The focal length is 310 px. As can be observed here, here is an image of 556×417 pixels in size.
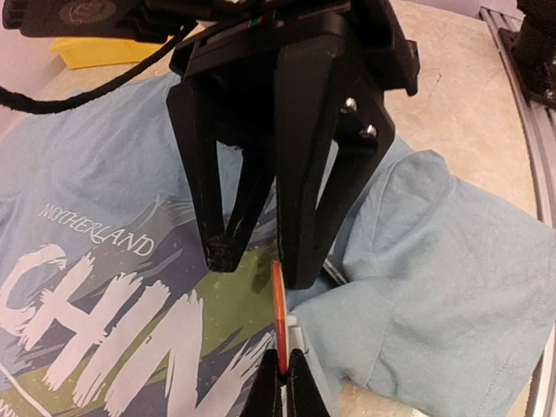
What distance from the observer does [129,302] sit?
189mm

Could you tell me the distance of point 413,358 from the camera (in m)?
0.151

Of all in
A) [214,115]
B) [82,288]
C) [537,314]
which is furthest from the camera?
[82,288]

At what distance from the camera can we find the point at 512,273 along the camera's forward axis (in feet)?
0.546

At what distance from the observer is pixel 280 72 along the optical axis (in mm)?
85

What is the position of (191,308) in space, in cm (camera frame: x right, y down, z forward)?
(-5.6, 6.4, 18.4)

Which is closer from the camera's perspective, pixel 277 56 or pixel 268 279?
pixel 277 56

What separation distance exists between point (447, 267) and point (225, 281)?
14.5 centimetres

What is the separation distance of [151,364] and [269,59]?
0.182 m

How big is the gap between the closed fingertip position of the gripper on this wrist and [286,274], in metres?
0.030

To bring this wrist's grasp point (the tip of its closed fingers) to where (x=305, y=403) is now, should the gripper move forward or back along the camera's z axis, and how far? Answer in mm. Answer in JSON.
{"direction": "back", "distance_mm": 31}

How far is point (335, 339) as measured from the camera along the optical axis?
0.159 m

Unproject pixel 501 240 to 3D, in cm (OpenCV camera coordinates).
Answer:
(16.0, 2.2, 18.0)

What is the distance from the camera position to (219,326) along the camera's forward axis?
176mm

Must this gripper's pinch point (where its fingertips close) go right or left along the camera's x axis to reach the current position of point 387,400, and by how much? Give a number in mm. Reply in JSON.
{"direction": "right", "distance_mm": 60}

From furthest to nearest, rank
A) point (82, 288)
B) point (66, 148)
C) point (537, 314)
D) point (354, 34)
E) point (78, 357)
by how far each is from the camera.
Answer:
1. point (66, 148)
2. point (82, 288)
3. point (78, 357)
4. point (537, 314)
5. point (354, 34)

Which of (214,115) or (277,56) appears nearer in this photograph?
(277,56)

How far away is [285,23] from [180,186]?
0.173m

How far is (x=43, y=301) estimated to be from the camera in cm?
19.4

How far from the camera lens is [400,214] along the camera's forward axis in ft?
0.657

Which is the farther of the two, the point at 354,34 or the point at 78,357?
the point at 78,357

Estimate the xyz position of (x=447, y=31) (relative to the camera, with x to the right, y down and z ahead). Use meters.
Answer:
(0.249, -0.261, 0.352)

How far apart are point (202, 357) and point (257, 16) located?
7.01 inches

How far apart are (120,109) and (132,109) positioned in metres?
0.020

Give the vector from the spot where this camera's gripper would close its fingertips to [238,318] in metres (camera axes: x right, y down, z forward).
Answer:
(-0.026, 0.016, 0.084)

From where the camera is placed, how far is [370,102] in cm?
10.3

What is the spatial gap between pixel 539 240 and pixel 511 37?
0.364 meters
